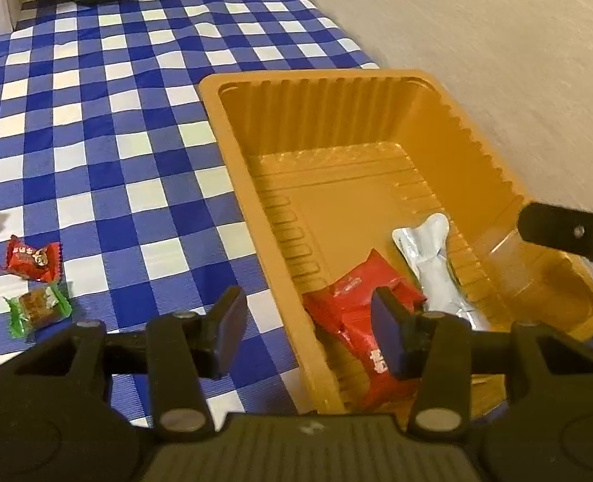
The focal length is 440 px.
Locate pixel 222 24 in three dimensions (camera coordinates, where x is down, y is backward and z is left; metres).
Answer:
(-0.257, -0.472, 0.091)

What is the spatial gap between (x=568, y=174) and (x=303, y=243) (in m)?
0.235

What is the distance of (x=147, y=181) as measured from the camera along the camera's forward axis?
0.321 m

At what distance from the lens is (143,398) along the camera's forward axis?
22.9cm

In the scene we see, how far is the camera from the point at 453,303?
278mm

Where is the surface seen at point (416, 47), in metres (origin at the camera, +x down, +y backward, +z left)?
(-0.209, -0.431, -0.132)

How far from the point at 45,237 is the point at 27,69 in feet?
0.723

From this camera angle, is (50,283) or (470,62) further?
(470,62)

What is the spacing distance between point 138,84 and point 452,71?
0.313 meters

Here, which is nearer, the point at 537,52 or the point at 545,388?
the point at 545,388

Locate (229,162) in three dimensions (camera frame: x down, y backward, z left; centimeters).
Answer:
(-4.7, -25.8, 4.1)

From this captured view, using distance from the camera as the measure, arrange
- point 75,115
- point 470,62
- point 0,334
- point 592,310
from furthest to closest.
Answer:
point 470,62
point 75,115
point 592,310
point 0,334

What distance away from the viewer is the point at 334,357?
0.266 meters

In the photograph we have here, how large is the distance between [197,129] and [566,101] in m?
0.320

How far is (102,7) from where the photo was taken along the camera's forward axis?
45.3 cm

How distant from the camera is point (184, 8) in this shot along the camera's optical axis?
48.4 centimetres

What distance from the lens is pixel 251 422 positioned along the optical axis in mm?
64

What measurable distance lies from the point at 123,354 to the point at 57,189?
25.9cm

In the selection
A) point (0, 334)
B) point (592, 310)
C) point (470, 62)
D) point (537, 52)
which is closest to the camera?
point (0, 334)

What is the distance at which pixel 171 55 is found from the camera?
1.357ft

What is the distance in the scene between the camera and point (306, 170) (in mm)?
358

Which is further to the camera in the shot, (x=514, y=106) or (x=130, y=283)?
(x=514, y=106)

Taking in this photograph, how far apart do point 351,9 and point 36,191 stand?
0.430m
